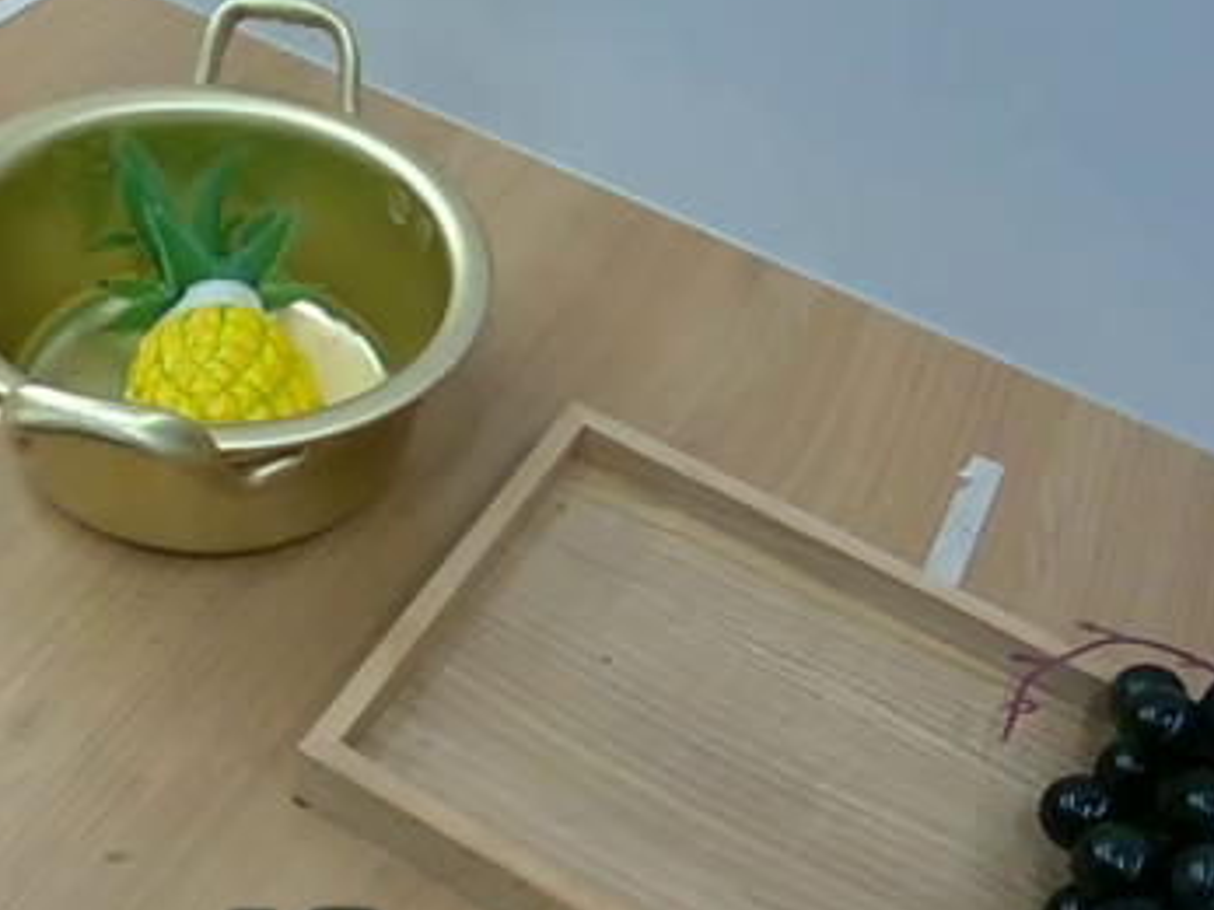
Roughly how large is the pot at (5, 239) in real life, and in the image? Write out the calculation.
True size ≈ 16.0 cm
Edges: (84, 95), (357, 506)
Apparent size = √((357 − 84)² + (506 − 95)²) = 493 px
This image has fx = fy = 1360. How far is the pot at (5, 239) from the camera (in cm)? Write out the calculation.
Depth = focal length × true size / apparent size = 1360 × 16.0 / 493 = 44.1 cm
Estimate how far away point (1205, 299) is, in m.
0.466
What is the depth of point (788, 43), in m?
0.479
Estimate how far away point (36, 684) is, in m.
0.376
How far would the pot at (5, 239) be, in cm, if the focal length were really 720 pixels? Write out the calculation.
Depth = focal length × true size / apparent size = 720 × 16.0 / 493 = 23.4 cm
